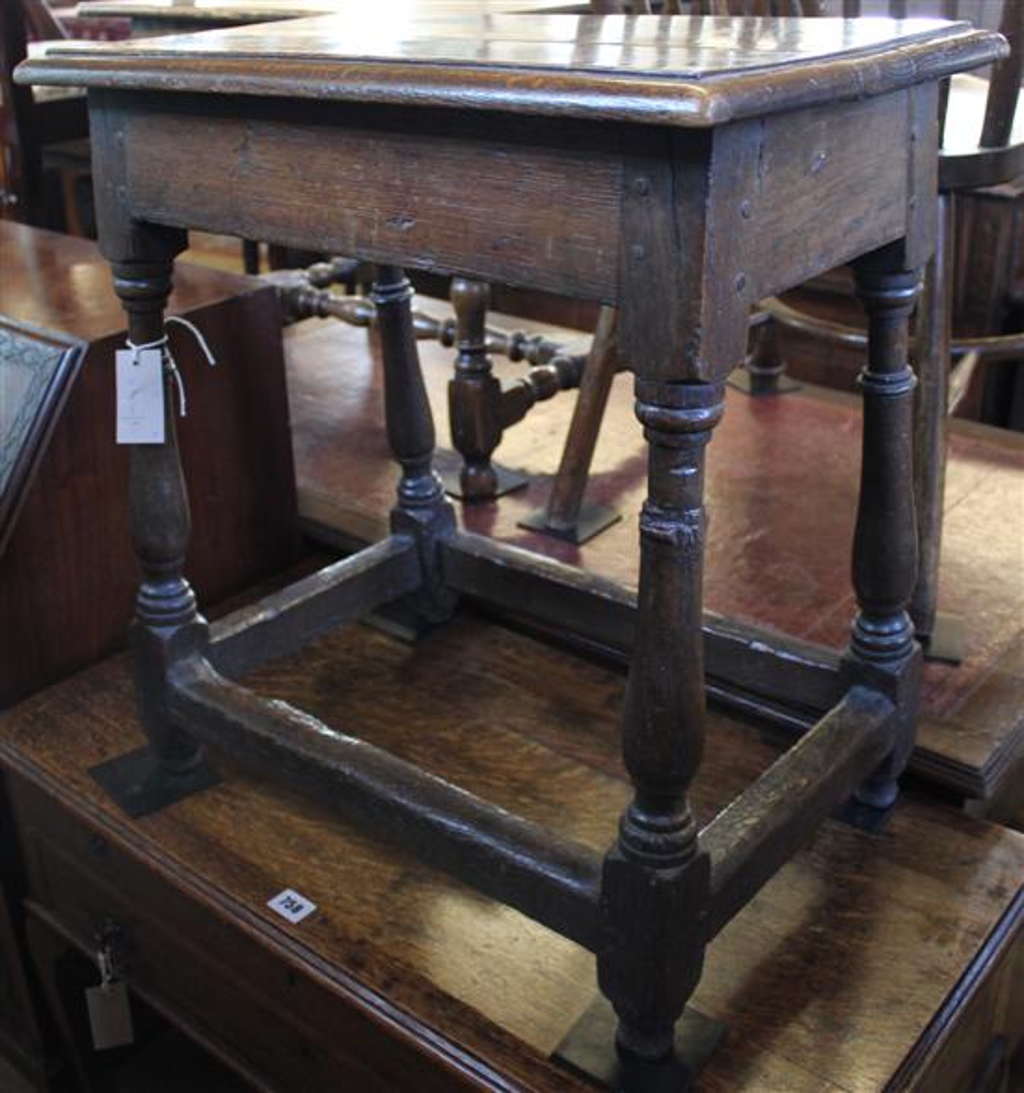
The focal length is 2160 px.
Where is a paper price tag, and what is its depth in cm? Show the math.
Location: (140, 395)
Edges: (140, 350), (140, 442)
Size in pixels = 442 - 350 = 92 px
Real size: about 5.3 cm
Depth = focal length * real size / size in pixels = 2160 * 5.3 / 92 = 124.4 cm
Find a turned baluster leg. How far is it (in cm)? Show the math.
Location: (660, 738)
Edges: (643, 1056), (682, 386)
Size in pixels = sqrt((682 - 643)^2 + (1056 - 386)^2) = 671 px
Real size: about 33.2 cm
Depth = focal length * real size / size in pixels = 2160 * 33.2 / 671 = 106.9 cm
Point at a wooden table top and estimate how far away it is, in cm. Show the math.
Location: (540, 66)
Edges: (19, 73), (1002, 51)
Size in pixels = sqrt((1002 - 19)^2 + (73 - 51)^2) = 983 px
Real size: about 48.5 cm
Depth = focal length * real size / size in pixels = 2160 * 48.5 / 983 = 106.6 cm
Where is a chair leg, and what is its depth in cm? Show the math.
Location: (933, 444)
Edges: (929, 656), (941, 194)
Size in pixels = sqrt((941 - 929)^2 + (656 - 194)^2) = 462 px
Real size: about 30.3 cm
Depth = focal length * real size / size in pixels = 2160 * 30.3 / 462 = 141.7 cm
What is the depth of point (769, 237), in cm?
102.5
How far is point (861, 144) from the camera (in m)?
1.086
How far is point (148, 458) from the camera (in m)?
1.296
